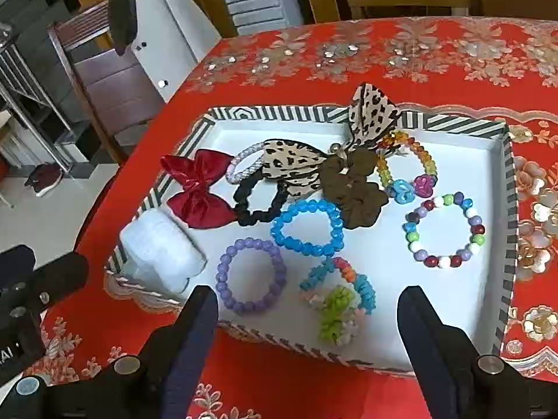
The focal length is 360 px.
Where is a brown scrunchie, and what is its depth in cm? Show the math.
Pixel: (358, 199)
Opposite edges: (325, 198), (376, 184)
Apparent size = sqrt((376 - 325)^2 + (198 - 184)^2) = 53 px
Physical size: about 4.6 cm
Depth = focal length * physical size / apparent size = 360 * 4.6 / 53 = 31.2 cm
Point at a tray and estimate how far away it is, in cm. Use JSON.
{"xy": [472, 152], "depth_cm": 31.5}
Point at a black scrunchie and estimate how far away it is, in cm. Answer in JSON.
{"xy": [247, 218], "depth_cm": 32.8}
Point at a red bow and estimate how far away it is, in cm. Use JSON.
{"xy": [196, 204], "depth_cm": 33.4}
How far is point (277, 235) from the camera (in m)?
0.309
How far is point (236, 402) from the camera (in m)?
0.232
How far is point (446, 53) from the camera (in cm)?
43.3
